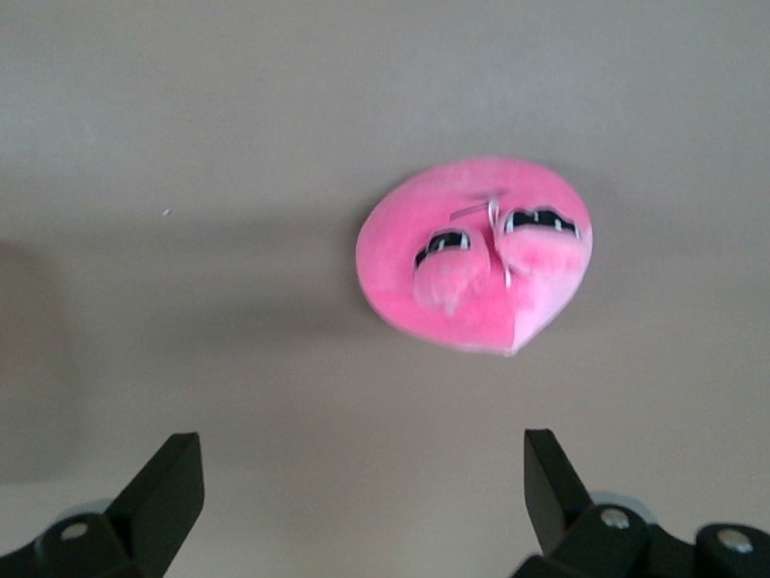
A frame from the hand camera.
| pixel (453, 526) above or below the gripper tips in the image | Below. |
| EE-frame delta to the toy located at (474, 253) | Right by 5.6 cm, up by 3.4 cm and forward by 16.8 cm. |
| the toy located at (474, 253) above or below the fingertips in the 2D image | Above. |
